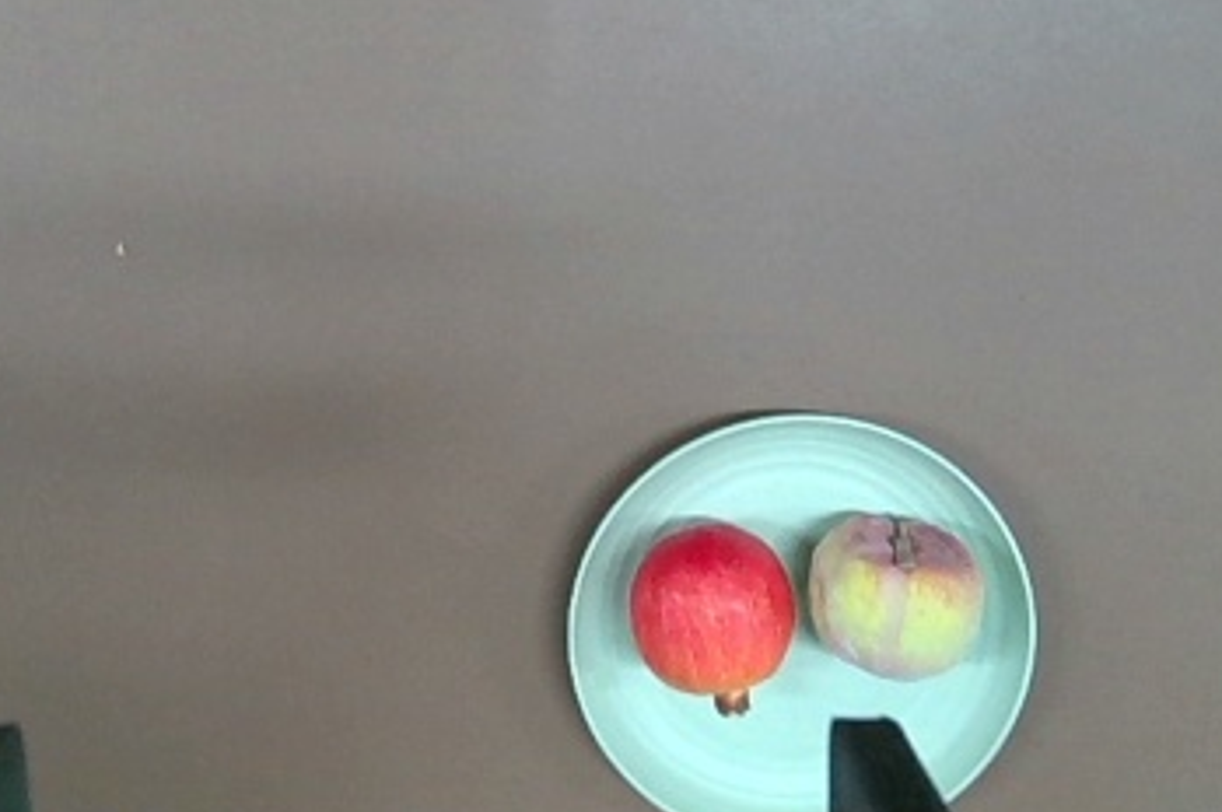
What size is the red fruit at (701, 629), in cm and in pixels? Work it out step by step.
Real span ≈ 7.6 cm
Edge pixels: (670, 684), (753, 538)
Span in pixels = √((753 − 670)² + (684 − 538)²) = 168 px
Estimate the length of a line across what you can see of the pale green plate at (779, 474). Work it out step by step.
Real span ≈ 22.1 cm
Edge pixels: (587, 713), (1012, 541)
Span in pixels = √((1012 − 587)² + (713 − 541)²) = 458 px
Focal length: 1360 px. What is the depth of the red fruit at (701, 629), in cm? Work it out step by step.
Depth = focal length × real span ÷ span in pixels = 1360 × 7.6 ÷ 168 = 61.5 cm
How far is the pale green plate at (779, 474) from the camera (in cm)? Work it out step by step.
Depth = focal length × real span ÷ span in pixels = 1360 × 22.1 ÷ 458 = 65.6 cm
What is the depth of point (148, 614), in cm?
69.4
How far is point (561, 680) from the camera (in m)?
0.687
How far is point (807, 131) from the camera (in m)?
0.635
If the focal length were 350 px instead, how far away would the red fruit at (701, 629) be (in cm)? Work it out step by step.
Depth = focal length × real span ÷ span in pixels = 350 × 7.6 ÷ 168 = 15.8 cm
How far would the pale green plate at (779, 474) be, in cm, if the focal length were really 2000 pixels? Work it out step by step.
Depth = focal length × real span ÷ span in pixels = 2000 × 22.1 ÷ 458 = 96.5 cm
